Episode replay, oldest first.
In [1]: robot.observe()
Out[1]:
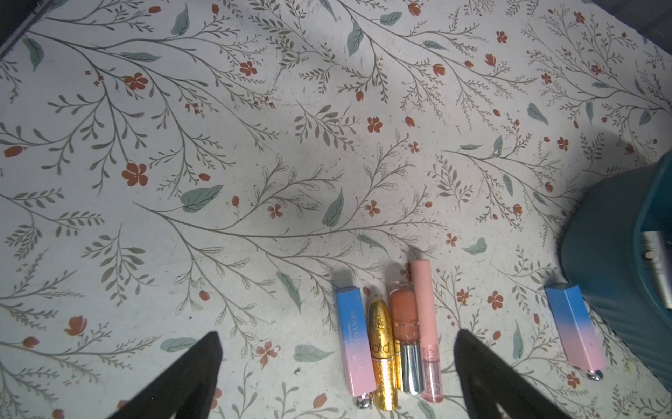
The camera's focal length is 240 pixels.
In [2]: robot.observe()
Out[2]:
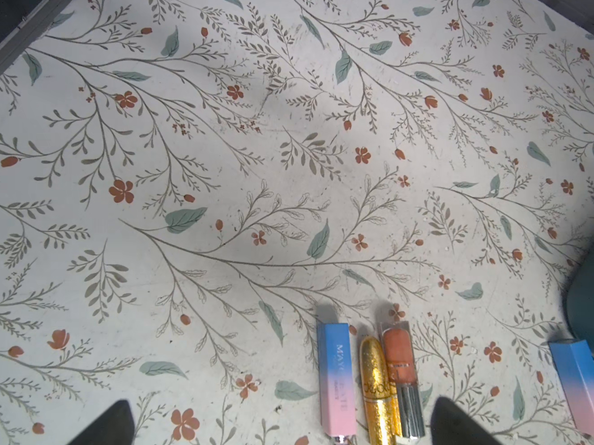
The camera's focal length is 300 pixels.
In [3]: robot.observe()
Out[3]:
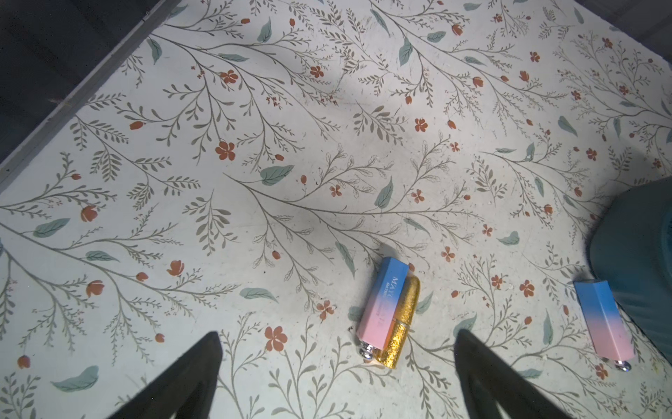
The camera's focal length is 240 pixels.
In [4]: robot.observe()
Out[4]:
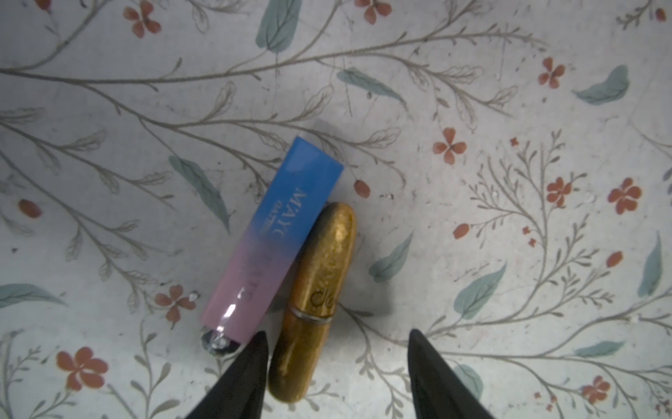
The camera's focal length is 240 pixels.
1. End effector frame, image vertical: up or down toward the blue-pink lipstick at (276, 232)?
up
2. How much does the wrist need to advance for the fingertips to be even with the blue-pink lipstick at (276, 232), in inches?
approximately 0.3 in
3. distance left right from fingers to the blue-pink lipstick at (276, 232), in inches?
left by 0.8 in
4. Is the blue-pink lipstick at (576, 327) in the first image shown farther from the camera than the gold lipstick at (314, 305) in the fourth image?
yes
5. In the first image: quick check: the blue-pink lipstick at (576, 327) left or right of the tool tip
right
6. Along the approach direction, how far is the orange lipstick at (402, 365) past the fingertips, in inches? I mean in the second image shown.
approximately 3.8 in
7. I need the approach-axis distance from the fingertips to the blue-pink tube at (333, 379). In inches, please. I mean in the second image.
approximately 3.4 in
